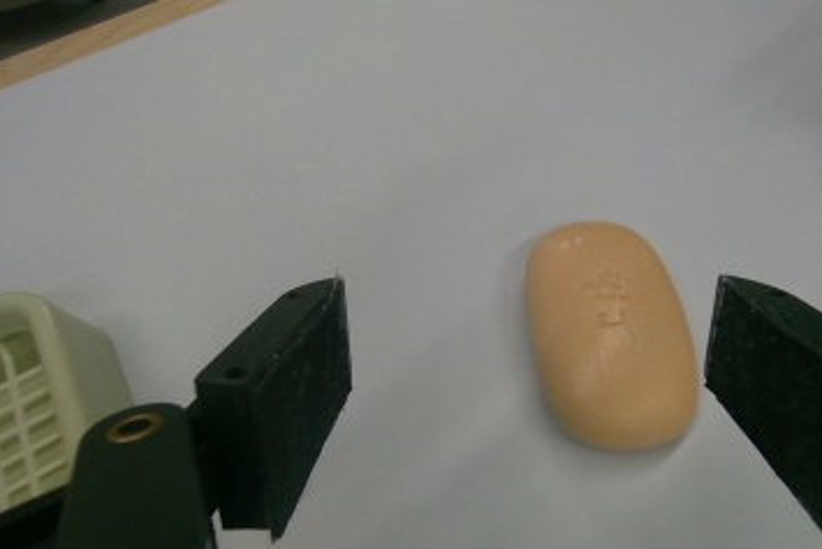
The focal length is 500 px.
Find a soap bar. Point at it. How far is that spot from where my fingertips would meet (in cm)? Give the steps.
Where the fingertips would meet: pixel (520, 311), depth ≈ 11.4 cm
Soap bar: pixel (612, 337), depth ≈ 17.4 cm
Ahead = object depth − fingertip depth = 17.4 − 11.4 = 6.0 cm
Right of the fingertips ≈ 3.7 cm
Down from the fingertips ≈ 1.3 cm
Straight-line distance = √(ahead² + right² + down²) = √(6.0² + 3.7² + 1.3²) = 7.2 cm
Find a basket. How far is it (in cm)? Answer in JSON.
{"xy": [33, 394], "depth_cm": 17.4}
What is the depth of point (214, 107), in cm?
27.6
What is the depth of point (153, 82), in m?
0.289
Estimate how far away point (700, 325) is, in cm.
20.4
